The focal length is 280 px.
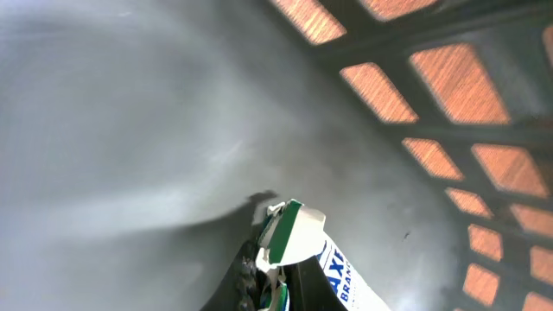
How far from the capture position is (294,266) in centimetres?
7.5

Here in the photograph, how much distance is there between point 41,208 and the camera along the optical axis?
0.320 ft

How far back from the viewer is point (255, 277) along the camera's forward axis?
0.236 ft

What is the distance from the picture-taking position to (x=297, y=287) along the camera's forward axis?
0.216 ft

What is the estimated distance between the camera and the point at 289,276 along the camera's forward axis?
7.1 cm

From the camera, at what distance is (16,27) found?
0.285 feet

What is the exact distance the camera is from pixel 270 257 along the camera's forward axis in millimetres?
81

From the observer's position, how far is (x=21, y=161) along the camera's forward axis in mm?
93

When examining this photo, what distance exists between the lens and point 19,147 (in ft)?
0.303
